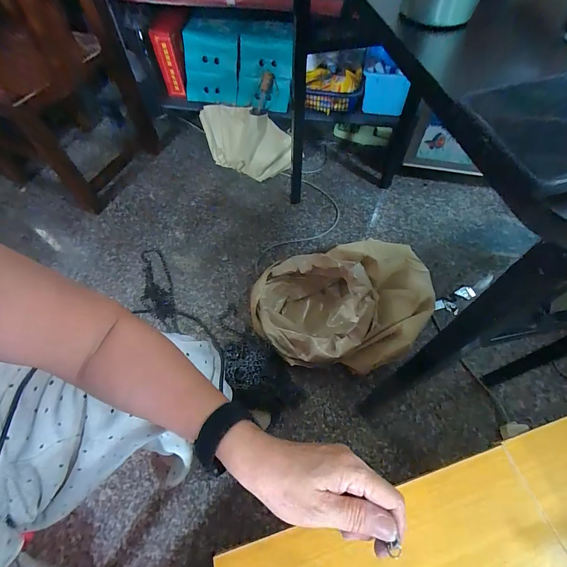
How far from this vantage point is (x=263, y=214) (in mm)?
1144

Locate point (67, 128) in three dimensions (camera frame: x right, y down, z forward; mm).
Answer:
(-932, -670, 1349)

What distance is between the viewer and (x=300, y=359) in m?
0.826

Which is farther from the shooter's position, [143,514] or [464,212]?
[464,212]

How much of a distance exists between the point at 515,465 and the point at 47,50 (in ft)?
5.218

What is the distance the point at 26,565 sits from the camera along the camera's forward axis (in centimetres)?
40.1

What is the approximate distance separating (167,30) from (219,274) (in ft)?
2.997

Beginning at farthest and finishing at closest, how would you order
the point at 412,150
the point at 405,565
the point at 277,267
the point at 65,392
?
the point at 412,150
the point at 277,267
the point at 65,392
the point at 405,565

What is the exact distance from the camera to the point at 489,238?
3.412ft

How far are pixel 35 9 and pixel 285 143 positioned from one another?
900 millimetres

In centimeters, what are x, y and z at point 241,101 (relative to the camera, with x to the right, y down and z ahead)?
(-17.0, -73.3, 125.9)

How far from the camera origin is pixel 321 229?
1100 millimetres

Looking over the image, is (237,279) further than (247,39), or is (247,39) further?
(247,39)

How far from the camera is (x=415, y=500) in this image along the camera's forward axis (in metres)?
0.289

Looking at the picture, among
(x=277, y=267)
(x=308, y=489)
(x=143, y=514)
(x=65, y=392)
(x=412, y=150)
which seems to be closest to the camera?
(x=308, y=489)

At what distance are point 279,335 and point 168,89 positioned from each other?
1150 millimetres

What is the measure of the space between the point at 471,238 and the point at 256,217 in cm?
74.2

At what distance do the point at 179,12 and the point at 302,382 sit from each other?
1360mm

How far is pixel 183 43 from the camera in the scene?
3.871 ft

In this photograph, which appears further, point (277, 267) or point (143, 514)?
point (277, 267)

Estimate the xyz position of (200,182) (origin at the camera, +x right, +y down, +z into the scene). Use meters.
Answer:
(-0.336, -0.407, 1.264)

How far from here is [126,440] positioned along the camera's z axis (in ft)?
1.291

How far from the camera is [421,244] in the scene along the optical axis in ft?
3.374
